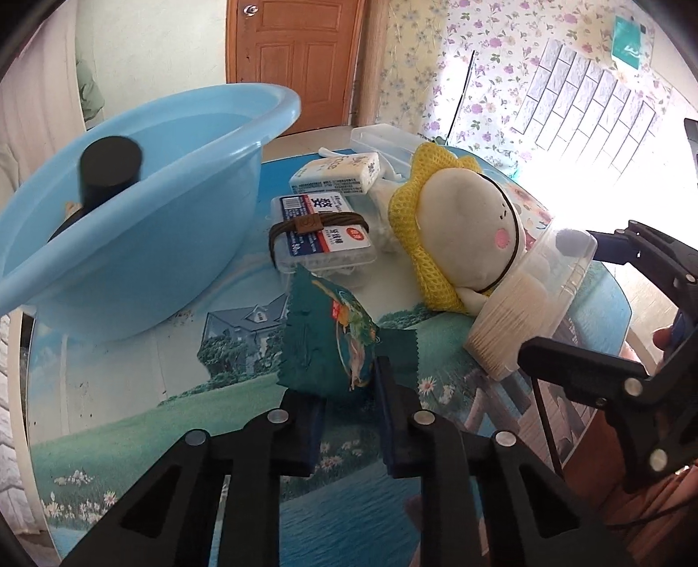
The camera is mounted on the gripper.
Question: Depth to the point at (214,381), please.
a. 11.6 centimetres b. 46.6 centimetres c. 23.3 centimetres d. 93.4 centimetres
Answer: a.

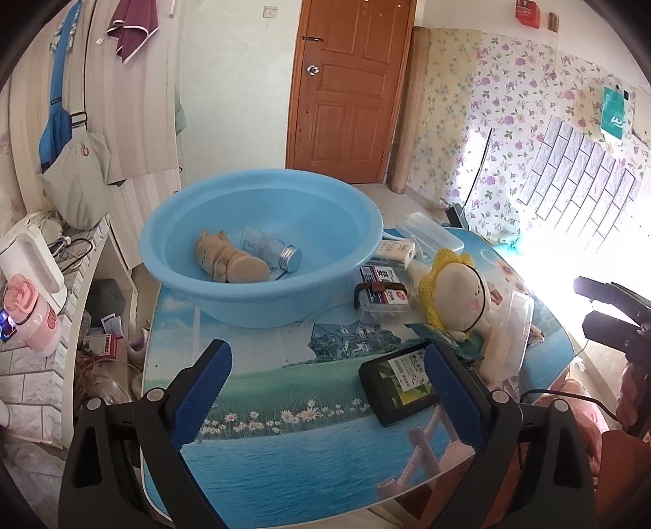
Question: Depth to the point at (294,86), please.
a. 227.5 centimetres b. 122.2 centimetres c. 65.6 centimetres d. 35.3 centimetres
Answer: b.

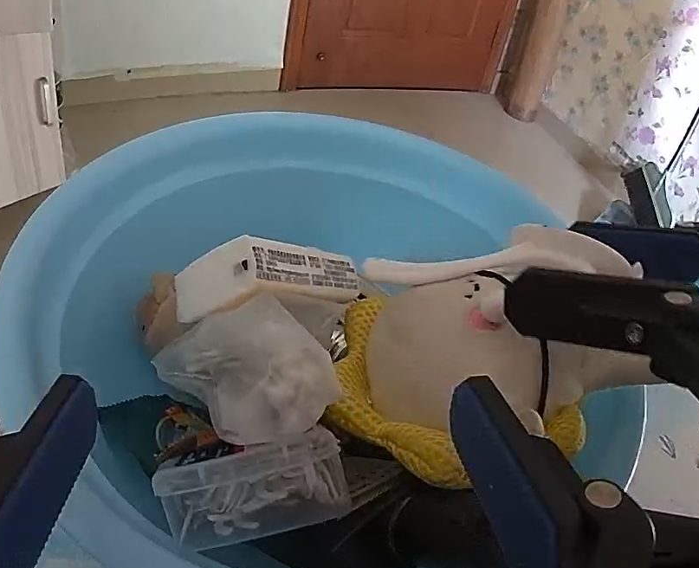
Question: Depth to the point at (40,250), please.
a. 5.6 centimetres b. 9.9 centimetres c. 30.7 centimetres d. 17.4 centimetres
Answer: d.

